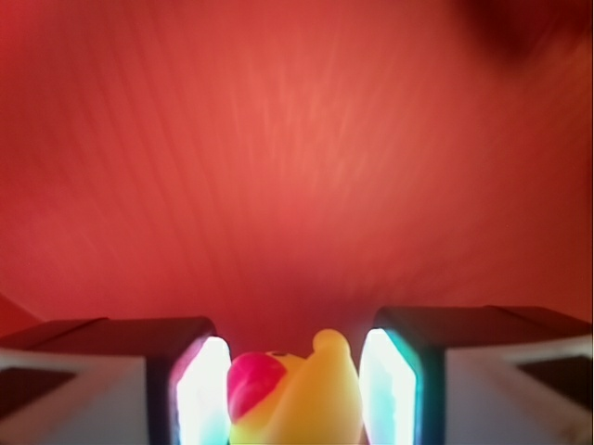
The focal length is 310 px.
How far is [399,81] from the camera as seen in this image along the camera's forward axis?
0.361ft

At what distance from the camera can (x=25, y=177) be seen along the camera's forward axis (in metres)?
0.115

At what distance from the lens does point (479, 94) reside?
10.7cm

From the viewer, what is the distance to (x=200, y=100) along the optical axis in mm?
113

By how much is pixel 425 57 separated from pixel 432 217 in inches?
2.32

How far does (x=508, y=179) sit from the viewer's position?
0.368 feet

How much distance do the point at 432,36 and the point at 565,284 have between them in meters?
0.112

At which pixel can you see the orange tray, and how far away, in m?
[297,167], 0.114 m

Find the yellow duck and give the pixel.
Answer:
(311,400)

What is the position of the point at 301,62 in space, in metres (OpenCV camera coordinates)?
(0.007, -0.060, 0.110)

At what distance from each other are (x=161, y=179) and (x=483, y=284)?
0.430 feet

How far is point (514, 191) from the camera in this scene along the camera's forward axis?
113 mm

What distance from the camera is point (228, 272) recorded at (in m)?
0.118

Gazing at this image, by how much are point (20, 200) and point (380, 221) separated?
0.469 feet

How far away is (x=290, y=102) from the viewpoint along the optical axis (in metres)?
0.112

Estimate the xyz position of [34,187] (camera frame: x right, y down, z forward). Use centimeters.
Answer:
(-9.9, -1.6, 11.5)
